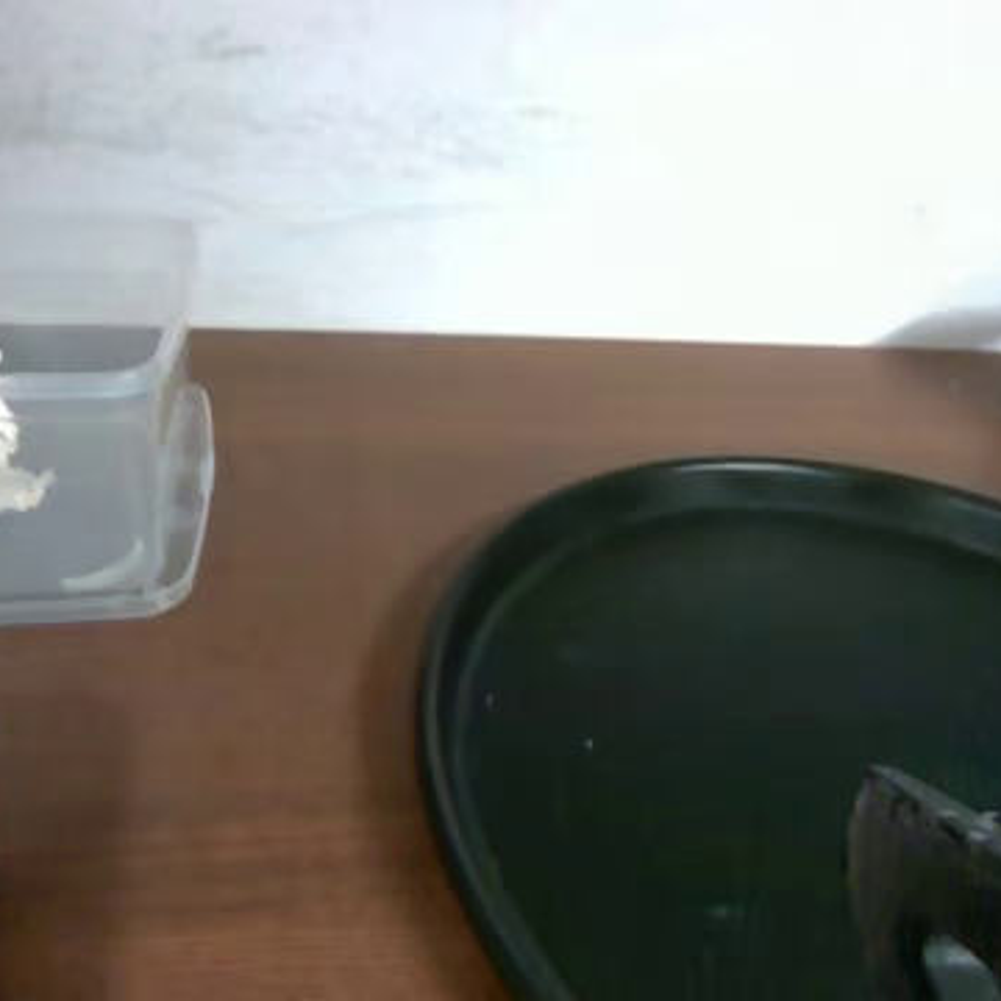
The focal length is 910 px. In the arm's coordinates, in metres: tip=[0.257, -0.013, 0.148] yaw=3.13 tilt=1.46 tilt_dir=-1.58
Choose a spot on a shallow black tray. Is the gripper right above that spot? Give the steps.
Shallow black tray: at (743, 627)
Going straight down, the gripper lands: below the picture
Gap right in the picture ≈ 0.149 m
Gap up in the picture ≈ 0.238 m
Picture right, in the arm's axes = (cos(yaw), sin(yaw)) = (cos(3.13), sin(3.13)) = (-1.000, 0.012)
Picture up, in the arm's axes = (-sin(yaw), cos(yaw)) = (-0.012, -1.000)
Move = gap right × picture right + gap up × picture up = 0.149 × (-1.000, 0.012) + 0.238 × (-0.012, -1.000) = (-0.152, -0.236) m
Target = tip + move = (0.257, -0.013) + (-0.152, -0.236) = (0.105, -0.249) m
Length of the move = √((-0.152)² + (-0.236)²) = 0.281 m
Lined up (within 0.02 m)? 0.281 ≥ 0.02, so no
